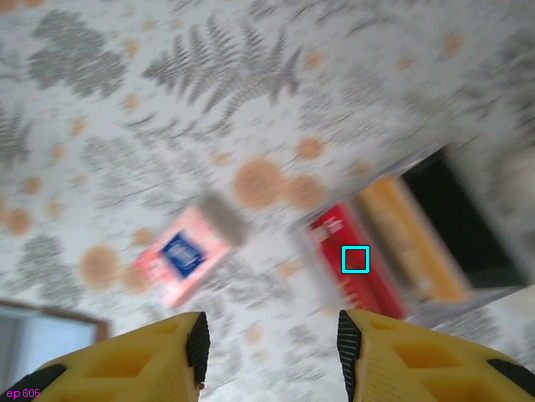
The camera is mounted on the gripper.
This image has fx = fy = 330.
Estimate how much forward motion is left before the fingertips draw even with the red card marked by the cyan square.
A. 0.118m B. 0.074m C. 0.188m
A
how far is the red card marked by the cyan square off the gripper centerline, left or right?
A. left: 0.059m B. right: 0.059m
B
